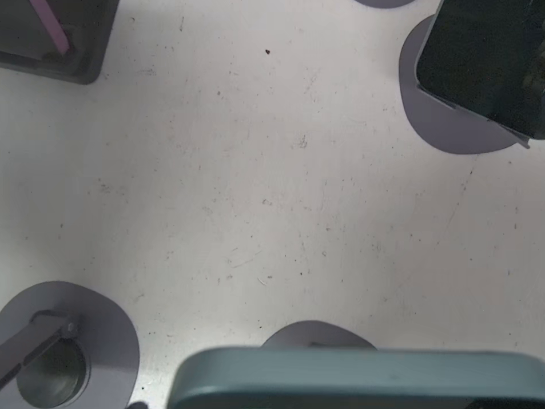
What's the camera depth reading for the sixth phone @ [365, 377]?
A) 3.8 cm B) 7.0 cm

B

Please estimate how far the surface at [77, 14] lies from the sixth phone @ [365, 377].
A) 12.6 cm B) 6.2 cm C) 25.5 cm

C

Between the surface at [394, 222] and the surface at [360, 398], which is nearer the lens?
A) the surface at [394, 222] B) the surface at [360, 398]

B

I'm wondering how far the surface at [83, 217] is from the surface at [8, 217].
A) 2.1 cm B) 4.3 cm

B

How far is the surface at [360, 398] away from the surface at [394, 222]?
A) 15.1 cm B) 7.5 cm

A

